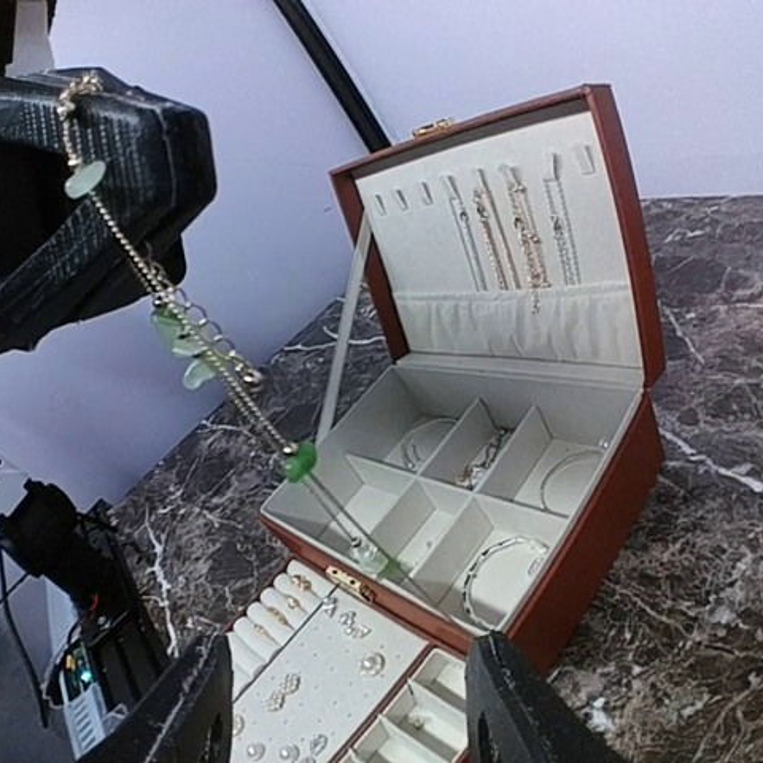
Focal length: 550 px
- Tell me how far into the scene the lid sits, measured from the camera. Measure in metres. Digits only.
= 0.340
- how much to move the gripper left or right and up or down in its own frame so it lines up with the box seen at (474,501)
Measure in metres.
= 0.078 to the right, then 0.121 down
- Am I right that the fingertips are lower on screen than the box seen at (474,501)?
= yes
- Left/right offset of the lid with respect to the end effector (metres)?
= 0.104 to the right
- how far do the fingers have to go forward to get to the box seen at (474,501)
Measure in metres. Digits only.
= 0.203
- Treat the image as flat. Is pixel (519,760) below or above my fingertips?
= below
